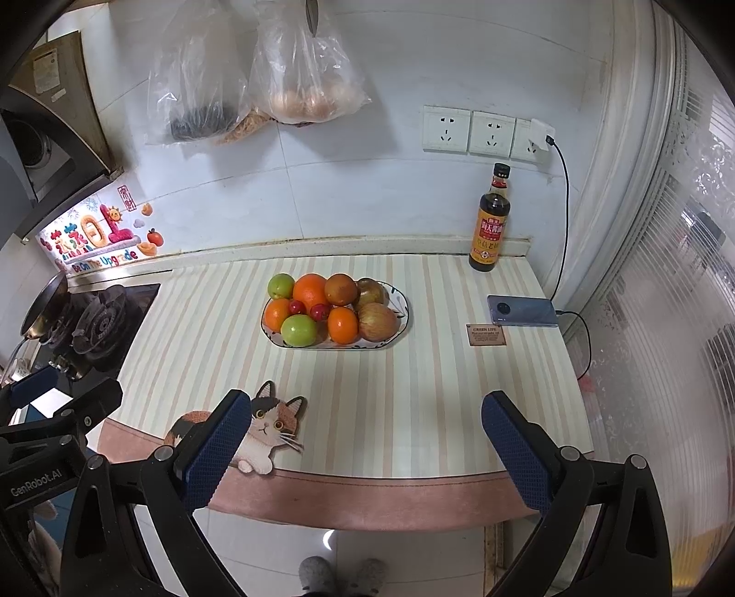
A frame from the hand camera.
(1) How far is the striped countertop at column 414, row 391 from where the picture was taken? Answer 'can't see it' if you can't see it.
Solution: Looks like 0.436 m.
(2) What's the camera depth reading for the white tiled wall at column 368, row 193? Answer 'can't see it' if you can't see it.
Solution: About 0.536 m.
